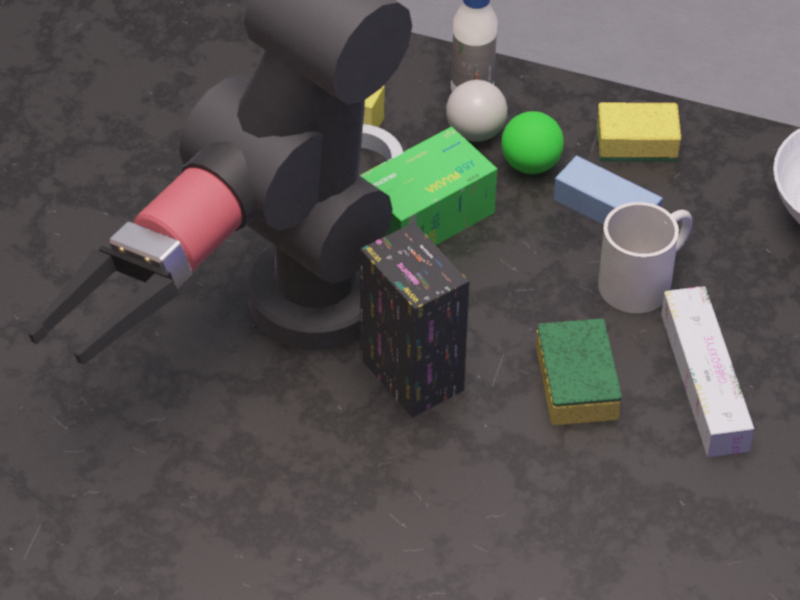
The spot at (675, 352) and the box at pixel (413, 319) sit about 1 foot from each other.
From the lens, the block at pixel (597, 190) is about 9 feet away.
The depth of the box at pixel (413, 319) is 8 feet.
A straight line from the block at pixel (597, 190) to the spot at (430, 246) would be 1 foot long.
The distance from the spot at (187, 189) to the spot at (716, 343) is 2 feet.
